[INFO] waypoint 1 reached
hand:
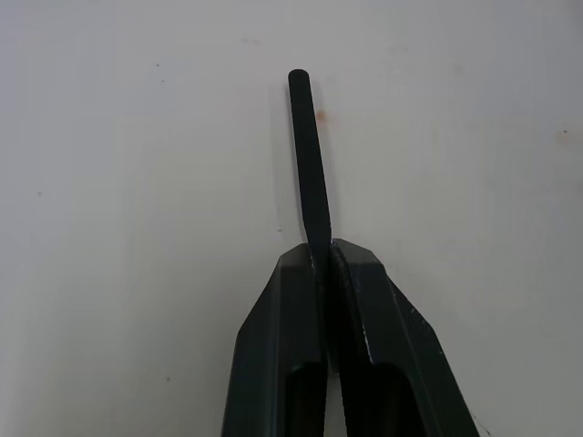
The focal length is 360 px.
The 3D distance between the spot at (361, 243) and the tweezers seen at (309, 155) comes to 31 mm.
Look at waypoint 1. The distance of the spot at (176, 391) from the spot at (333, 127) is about 89 mm.
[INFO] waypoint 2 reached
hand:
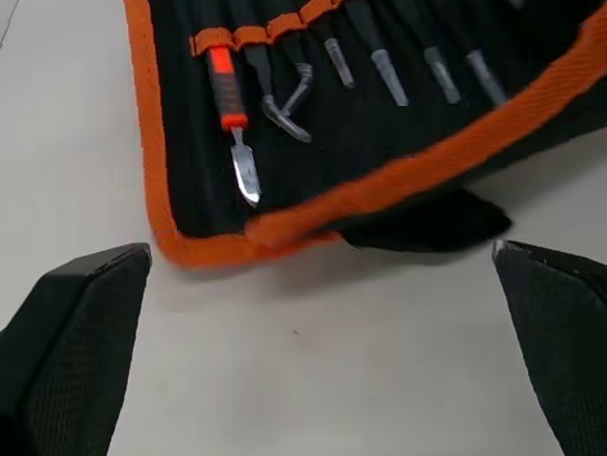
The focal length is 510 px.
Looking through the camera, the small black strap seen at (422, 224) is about 151 mm away.
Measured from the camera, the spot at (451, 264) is 141 mm away.
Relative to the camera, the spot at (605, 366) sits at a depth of 72 mm.
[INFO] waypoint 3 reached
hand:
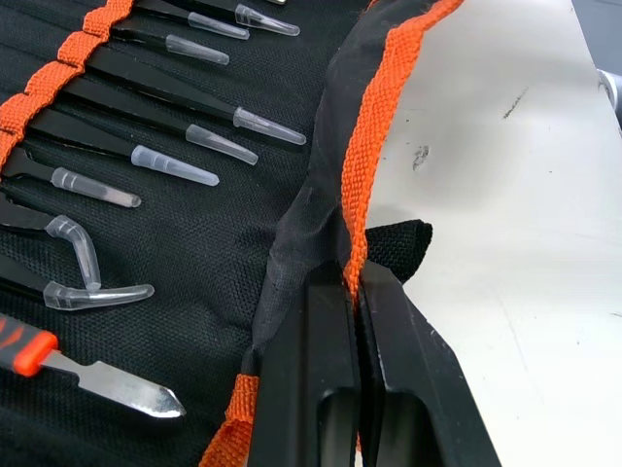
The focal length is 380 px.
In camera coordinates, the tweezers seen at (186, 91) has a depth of 134 mm.
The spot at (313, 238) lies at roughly 106 mm from the camera.
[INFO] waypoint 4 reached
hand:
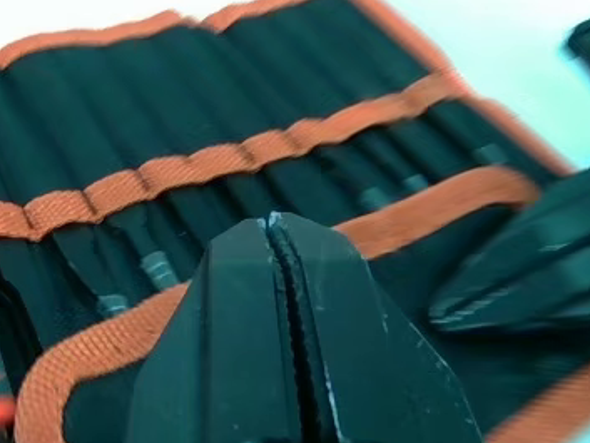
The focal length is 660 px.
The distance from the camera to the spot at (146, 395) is 65 mm.
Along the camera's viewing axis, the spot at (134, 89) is 183 mm out.
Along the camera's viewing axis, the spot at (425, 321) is 160 mm out.
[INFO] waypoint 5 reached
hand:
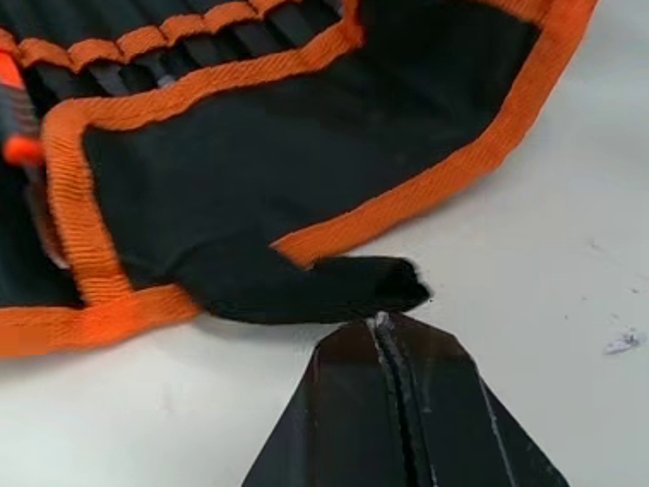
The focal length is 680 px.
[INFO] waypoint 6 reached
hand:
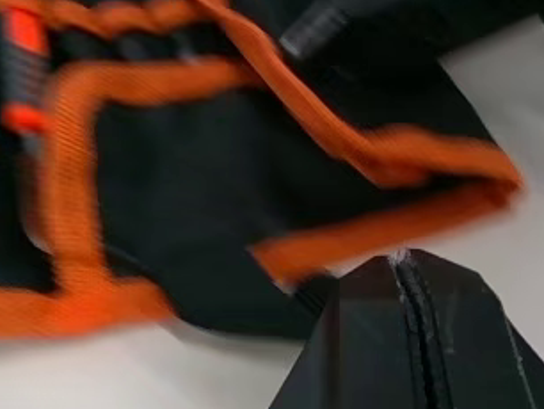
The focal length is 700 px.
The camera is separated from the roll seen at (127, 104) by 176 mm.
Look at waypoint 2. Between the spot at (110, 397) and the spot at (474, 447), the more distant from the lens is the spot at (474, 447).
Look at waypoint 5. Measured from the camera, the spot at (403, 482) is 62 mm away.
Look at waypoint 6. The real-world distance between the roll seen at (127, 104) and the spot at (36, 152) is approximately 24 mm.
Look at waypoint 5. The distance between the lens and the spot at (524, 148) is 185 mm.
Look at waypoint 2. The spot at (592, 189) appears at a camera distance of 140 mm.
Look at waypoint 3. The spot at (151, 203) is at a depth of 117 mm.
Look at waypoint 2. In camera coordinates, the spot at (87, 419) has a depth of 71 mm.
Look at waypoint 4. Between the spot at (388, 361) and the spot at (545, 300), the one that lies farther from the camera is the spot at (545, 300).
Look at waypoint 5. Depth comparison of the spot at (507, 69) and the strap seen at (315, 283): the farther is the spot at (507, 69).
